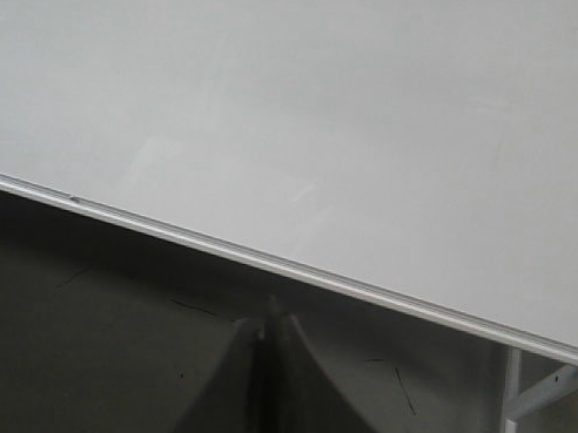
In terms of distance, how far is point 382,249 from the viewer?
495 mm

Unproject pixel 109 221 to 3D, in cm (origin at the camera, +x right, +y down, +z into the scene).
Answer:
(-17.0, 0.4, 54.1)

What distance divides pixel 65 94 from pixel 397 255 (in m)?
0.318

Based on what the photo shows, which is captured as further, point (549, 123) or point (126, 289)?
point (126, 289)

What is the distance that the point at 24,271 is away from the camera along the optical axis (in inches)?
47.50

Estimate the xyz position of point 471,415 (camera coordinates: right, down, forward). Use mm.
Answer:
(339, 371, 1114)

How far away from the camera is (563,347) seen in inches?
19.47

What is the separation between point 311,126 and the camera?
462mm

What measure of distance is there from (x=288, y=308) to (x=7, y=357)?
561 millimetres

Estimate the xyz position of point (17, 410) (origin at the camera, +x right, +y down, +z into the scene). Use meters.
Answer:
(-0.504, 0.359, 1.062)

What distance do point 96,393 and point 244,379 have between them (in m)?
1.107

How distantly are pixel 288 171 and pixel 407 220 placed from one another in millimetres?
105

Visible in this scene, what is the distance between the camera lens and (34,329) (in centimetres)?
114.5

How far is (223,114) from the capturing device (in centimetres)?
47.4

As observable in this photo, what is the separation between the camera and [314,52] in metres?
0.435

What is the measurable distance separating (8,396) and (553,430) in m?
1.015

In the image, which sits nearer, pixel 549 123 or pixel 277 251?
pixel 549 123

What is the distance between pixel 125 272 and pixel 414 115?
3.020ft

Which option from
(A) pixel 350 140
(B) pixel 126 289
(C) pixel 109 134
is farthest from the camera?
(B) pixel 126 289

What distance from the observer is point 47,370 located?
43.51 inches

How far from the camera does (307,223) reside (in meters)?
0.500

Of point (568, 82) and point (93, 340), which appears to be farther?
point (93, 340)

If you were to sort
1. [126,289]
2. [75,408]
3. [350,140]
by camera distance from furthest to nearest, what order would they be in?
[126,289]
[75,408]
[350,140]
